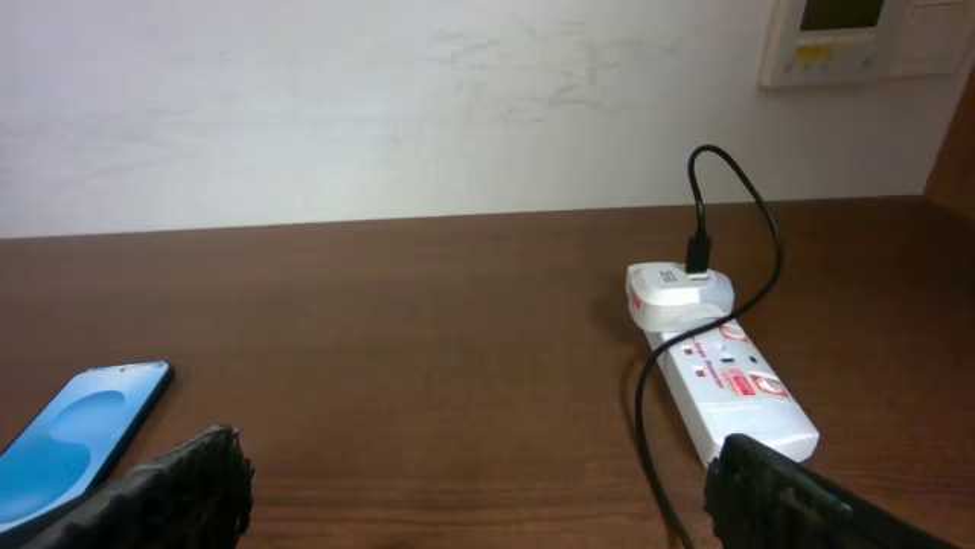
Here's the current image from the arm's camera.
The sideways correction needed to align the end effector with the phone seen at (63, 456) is 26.3 cm left.
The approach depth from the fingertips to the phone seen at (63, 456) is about 15.7 cm.
